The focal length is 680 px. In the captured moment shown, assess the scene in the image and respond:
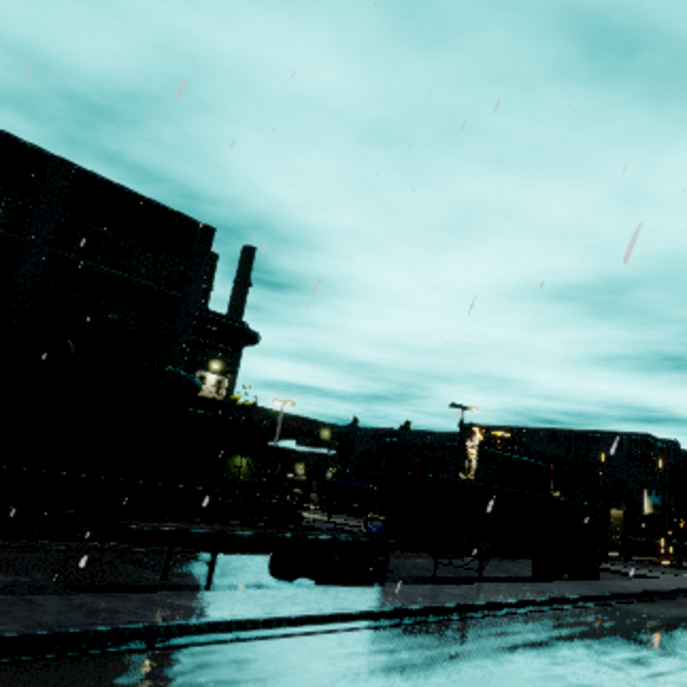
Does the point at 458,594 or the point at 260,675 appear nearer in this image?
the point at 260,675

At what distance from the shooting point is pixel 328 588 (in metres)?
19.4

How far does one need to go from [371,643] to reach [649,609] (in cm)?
1660

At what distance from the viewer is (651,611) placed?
25364mm

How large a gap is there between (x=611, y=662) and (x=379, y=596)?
6167 mm

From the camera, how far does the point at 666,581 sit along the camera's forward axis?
123 feet

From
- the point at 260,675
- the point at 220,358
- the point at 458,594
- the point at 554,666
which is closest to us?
the point at 260,675

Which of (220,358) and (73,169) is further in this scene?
(220,358)

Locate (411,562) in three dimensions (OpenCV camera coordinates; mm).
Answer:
(3497, 10293, 33275)

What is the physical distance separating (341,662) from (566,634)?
8.30 metres

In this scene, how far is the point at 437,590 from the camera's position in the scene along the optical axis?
21758 millimetres

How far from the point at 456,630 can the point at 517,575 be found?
20.4 meters

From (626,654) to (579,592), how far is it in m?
10.5

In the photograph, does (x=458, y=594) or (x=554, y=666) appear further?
(x=458, y=594)

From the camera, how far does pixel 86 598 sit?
14.1 metres

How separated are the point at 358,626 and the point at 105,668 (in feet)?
20.9

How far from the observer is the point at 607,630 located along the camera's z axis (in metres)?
19.6

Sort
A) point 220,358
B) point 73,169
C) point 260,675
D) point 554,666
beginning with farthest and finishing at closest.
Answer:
point 220,358, point 73,169, point 554,666, point 260,675

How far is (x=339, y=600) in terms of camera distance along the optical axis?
1745cm

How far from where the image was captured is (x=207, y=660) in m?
11.7

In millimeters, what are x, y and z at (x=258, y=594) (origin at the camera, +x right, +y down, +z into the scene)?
(-1825, 5830, 16996)

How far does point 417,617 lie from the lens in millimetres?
17563

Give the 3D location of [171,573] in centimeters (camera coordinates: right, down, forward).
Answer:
(-491, 677, 2185)
